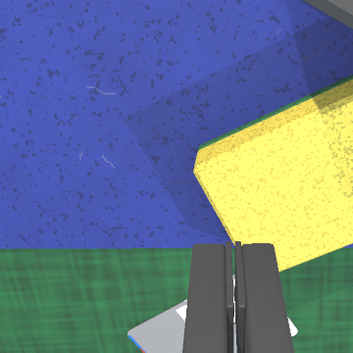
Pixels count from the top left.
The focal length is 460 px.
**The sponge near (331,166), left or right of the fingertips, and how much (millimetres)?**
That's 44 mm right.

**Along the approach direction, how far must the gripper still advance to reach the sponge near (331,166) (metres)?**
0.090 m.

